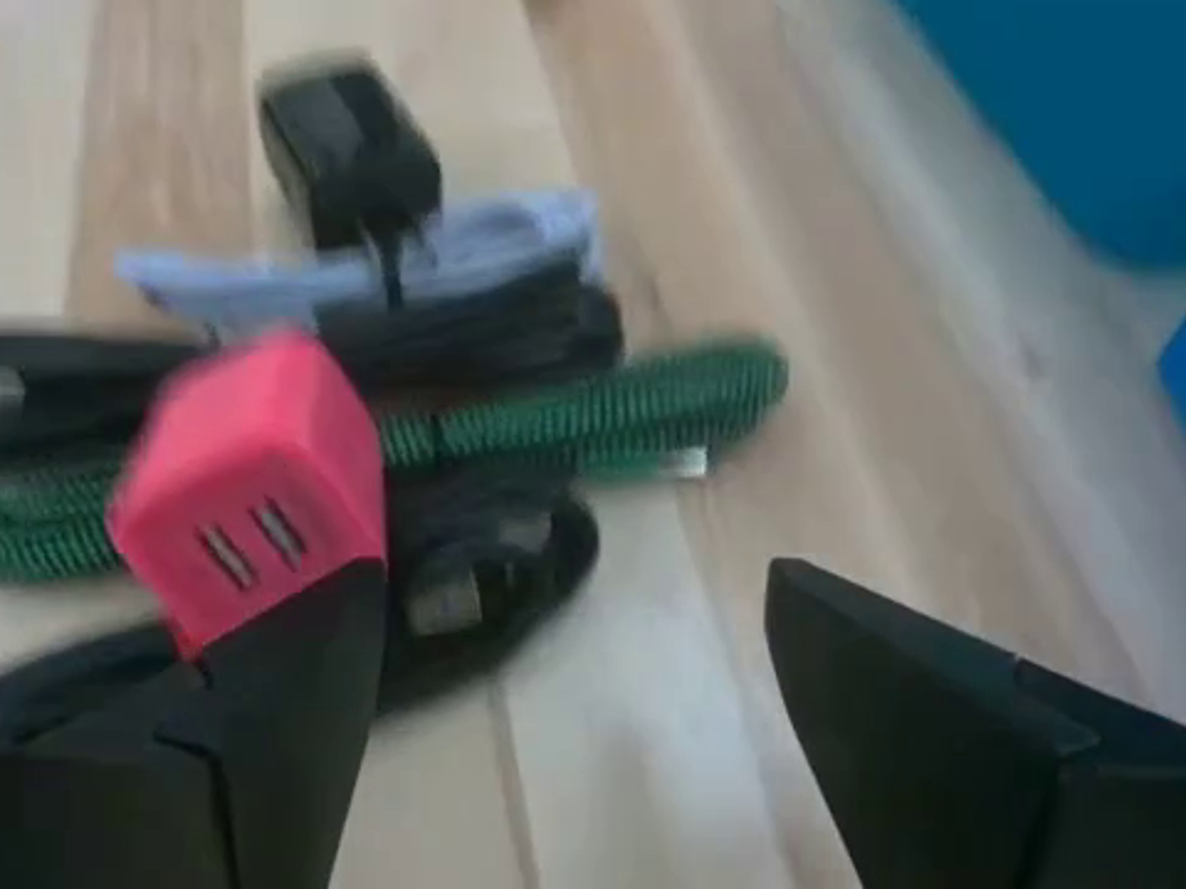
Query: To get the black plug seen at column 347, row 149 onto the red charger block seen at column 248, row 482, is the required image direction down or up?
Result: down
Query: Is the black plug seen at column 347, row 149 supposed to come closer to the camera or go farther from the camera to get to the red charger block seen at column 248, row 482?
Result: closer
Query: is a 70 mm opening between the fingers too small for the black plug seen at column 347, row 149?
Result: no
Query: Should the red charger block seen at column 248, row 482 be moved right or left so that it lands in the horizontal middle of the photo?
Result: right
